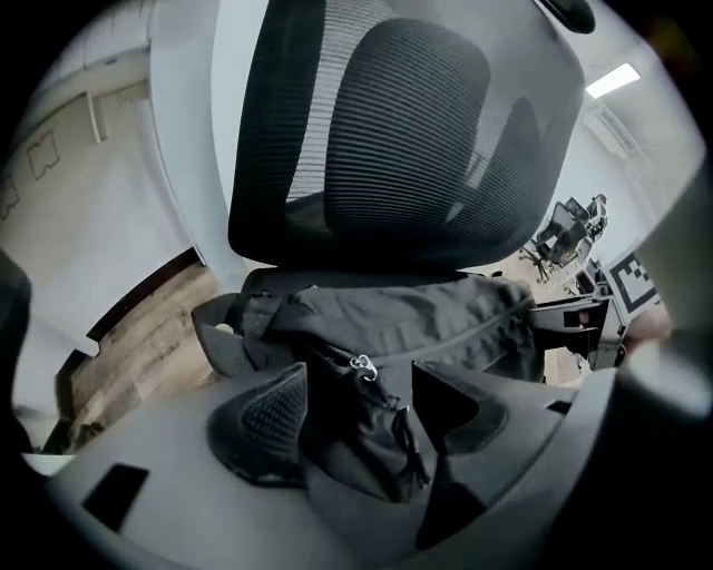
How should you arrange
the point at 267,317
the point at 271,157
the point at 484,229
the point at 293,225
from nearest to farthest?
the point at 271,157, the point at 267,317, the point at 293,225, the point at 484,229

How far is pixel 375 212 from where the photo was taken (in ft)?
0.48

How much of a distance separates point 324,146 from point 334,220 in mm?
65

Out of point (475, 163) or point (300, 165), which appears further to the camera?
point (475, 163)

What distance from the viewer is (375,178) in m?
0.12

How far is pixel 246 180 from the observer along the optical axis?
0.10 metres

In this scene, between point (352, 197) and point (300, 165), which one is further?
point (352, 197)

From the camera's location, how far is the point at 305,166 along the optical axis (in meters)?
0.10

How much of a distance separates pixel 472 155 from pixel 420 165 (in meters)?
0.06

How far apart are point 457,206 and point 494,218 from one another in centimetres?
8.2

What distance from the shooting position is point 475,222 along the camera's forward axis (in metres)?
0.18

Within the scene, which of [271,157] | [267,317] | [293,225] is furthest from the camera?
[293,225]

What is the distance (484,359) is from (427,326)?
8.1 cm

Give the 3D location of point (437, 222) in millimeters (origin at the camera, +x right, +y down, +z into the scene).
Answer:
(89, -67, 170)

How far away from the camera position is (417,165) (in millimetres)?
117

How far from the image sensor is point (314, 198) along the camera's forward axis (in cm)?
12.4

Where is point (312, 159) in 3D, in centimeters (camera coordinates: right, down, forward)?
(-3.0, -8.4, 9.8)

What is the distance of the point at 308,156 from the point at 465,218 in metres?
0.18

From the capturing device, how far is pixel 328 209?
13.6 cm

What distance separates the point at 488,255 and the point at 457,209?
0.487 feet

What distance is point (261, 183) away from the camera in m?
0.10

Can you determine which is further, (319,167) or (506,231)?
(506,231)

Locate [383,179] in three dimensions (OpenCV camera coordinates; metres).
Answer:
(0.022, -0.083, 0.122)
